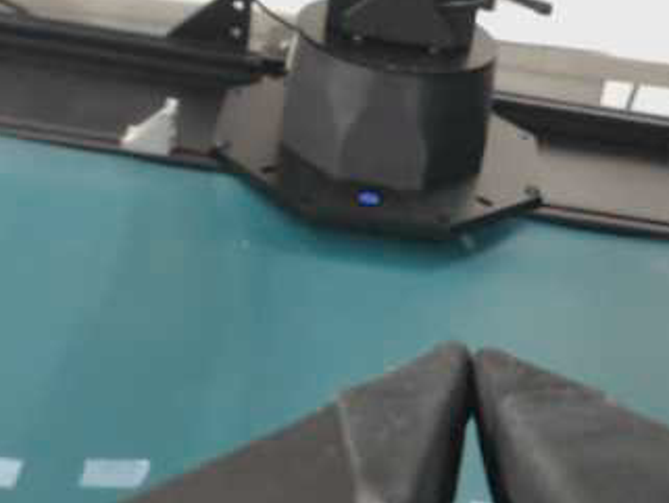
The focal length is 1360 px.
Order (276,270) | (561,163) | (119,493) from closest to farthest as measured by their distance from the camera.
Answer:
1. (119,493)
2. (276,270)
3. (561,163)

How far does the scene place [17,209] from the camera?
76.7 cm

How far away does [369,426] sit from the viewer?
0.116 meters

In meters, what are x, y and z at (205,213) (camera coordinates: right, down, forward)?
(-0.074, -0.021, 0.790)

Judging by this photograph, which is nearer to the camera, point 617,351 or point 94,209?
point 617,351

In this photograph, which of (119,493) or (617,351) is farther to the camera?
(617,351)

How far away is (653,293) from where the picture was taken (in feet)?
2.569

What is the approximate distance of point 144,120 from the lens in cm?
89.7

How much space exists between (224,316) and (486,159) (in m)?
0.241

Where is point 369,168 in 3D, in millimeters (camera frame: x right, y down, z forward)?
(21, -49, 802)

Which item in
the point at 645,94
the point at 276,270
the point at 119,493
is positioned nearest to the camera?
the point at 119,493

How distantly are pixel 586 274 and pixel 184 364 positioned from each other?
0.855ft

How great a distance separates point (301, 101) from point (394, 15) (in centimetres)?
7.7

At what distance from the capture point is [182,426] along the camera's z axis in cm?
61.4

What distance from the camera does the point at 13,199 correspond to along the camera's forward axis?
776mm

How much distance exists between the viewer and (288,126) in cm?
83.4

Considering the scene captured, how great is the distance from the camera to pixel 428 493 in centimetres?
10.4

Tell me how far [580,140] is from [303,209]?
0.903 ft

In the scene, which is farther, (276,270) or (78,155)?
(78,155)

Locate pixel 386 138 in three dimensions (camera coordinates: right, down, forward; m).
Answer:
(0.030, -0.065, 0.792)

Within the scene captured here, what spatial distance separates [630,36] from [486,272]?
2.190 ft

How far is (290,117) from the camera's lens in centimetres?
83.0

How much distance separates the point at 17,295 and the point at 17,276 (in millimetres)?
17
